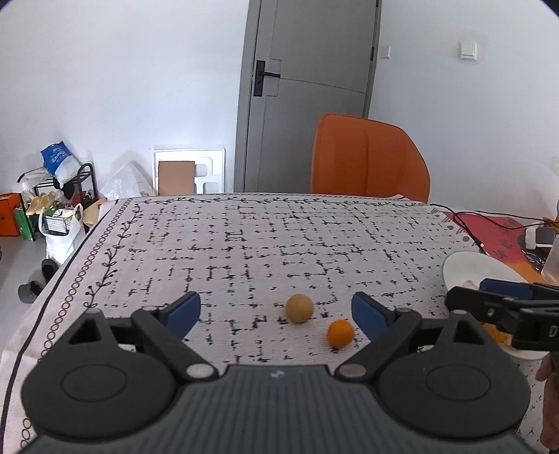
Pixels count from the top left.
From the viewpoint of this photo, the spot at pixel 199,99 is 5ft away.
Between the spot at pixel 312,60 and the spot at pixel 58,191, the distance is 6ft.
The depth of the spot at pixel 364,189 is 3ft.
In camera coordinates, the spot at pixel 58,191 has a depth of 4ft.
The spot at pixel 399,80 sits 4ft from the camera.
